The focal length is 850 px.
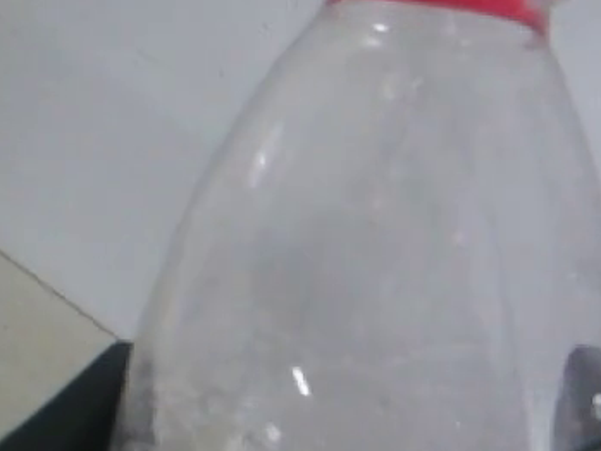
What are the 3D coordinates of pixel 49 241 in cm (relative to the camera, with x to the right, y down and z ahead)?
(-16.5, 1.0, 57.7)

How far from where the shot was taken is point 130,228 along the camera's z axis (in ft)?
1.693

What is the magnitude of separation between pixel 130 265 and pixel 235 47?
19.2 cm

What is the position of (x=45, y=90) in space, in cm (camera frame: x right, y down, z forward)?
(-14.5, -7.8, 49.8)

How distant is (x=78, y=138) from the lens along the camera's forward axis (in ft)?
1.646

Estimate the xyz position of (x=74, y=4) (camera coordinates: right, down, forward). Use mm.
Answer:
(-116, -115, 446)

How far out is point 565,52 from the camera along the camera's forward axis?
0.299m

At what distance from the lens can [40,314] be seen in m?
0.582

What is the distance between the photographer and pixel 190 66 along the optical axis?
0.418m

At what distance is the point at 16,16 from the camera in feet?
1.571

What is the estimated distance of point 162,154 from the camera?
465 millimetres

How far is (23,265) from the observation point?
61.1cm

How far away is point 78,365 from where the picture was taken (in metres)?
0.557
